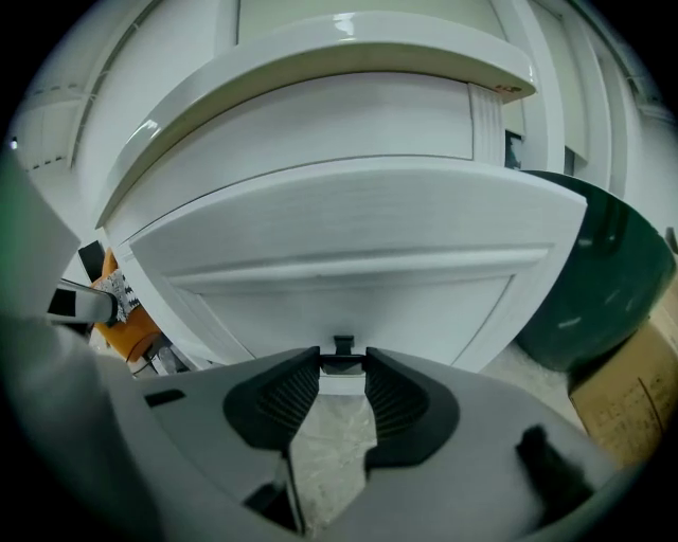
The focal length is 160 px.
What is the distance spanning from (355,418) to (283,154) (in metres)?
0.723

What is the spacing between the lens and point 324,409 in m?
0.478

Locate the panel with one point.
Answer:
(351,254)

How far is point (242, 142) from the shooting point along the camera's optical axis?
0.134 meters

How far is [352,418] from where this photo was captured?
446 mm

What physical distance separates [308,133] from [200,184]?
0.528 ft

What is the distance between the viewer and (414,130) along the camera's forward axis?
119 mm

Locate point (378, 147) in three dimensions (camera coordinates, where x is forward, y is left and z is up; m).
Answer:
(0.132, -0.037, 0.121)

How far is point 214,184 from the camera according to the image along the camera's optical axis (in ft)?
0.525

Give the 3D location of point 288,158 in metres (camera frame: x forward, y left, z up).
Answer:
(0.144, 0.055, 0.119)

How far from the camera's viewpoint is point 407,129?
0.119m

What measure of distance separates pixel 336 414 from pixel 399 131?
29.24 inches

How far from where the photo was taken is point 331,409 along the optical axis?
1.559 feet

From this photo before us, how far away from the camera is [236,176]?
15.5 centimetres
